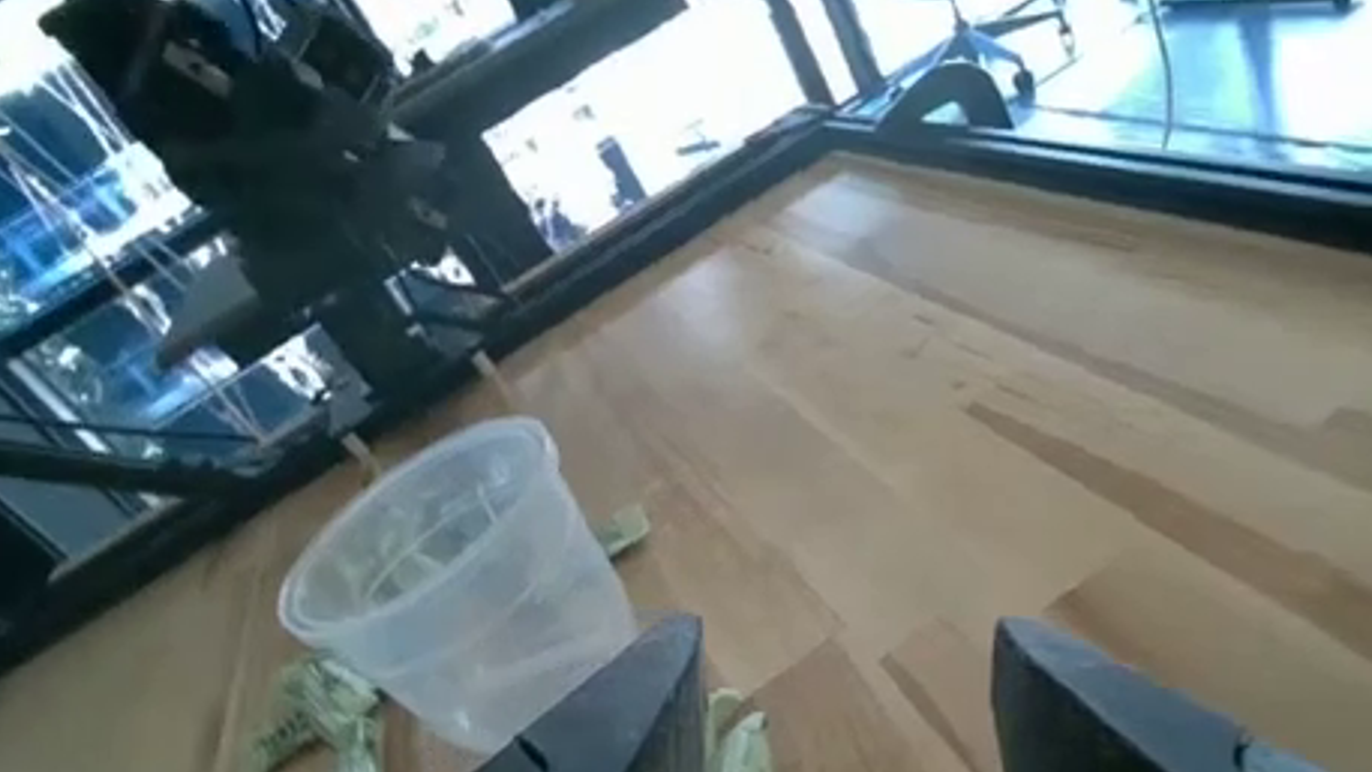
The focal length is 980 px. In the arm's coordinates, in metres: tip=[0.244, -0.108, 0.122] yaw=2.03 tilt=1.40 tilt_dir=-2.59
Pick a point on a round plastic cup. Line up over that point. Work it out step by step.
Round plastic cup: at (448, 587)
Spot straight below the gripper: below the picture
Gap right in the picture ≈ -0.135 m
Gap up in the picture ≈ 0.142 m
Picture right, in the arm's axes = (cos(yaw), sin(yaw)) = (cos(2.03), sin(2.03)) = (-0.443, 0.896)
Picture up, in the arm's axes = (-sin(yaw), cos(yaw)) = (-0.896, -0.443)
Move = gap right × picture right + gap up × picture up = -0.135 × (-0.443, 0.896) + 0.142 × (-0.896, -0.443) = (-0.067, -0.184) m
Goal = tip + move = (0.244, -0.108) + (-0.067, -0.184) = (0.177, -0.292) m
Length of the move = √((-0.067)² + (-0.184)²) = 0.196 m
Already lined up (within 0.02 m)? 0.196 ≥ 0.02, so no
